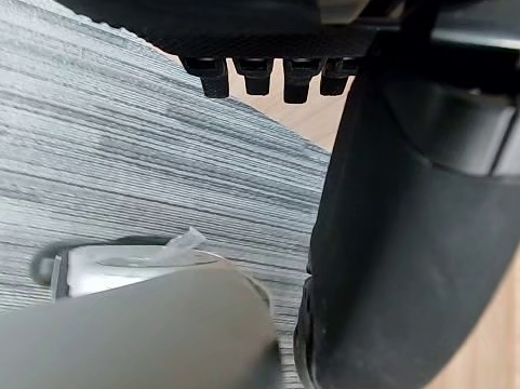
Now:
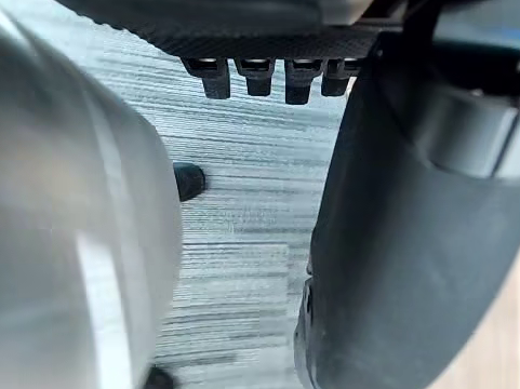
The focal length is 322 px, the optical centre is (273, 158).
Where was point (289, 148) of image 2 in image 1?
[291, 232]
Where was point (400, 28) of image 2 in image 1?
on the gripper
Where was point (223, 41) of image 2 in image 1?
on the gripper
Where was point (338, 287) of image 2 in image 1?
on the gripper
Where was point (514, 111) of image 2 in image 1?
on the gripper
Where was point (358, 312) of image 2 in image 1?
on the gripper
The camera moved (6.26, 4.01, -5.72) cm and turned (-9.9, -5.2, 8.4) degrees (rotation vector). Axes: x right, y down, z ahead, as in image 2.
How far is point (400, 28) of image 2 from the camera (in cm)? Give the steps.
Match in image 1: it moves with the camera, so can't triangulate
Depth: about 5.2 cm
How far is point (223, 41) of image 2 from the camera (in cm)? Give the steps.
Match in image 1: it moves with the camera, so can't triangulate
Depth: about 6.6 cm
